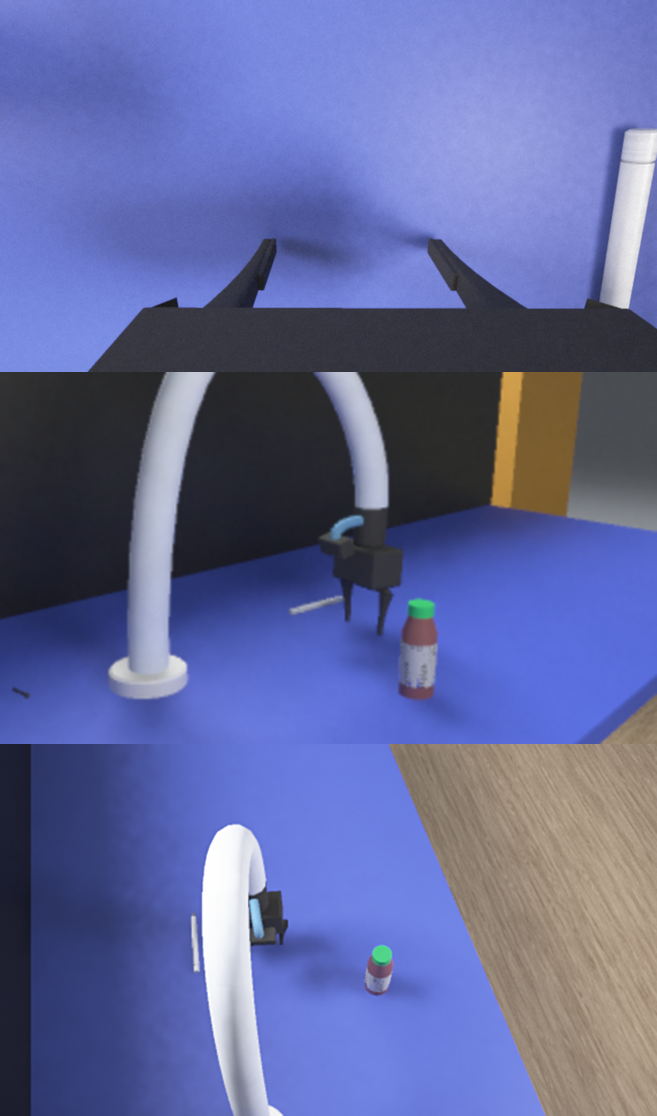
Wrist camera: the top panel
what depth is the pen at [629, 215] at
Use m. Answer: 0.118 m
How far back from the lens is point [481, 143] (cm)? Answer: 12.0 cm
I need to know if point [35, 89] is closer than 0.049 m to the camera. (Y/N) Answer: N
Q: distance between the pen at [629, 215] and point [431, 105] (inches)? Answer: 3.6 in
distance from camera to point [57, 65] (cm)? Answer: 11.4 cm
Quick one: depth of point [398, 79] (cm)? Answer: 11.4 cm
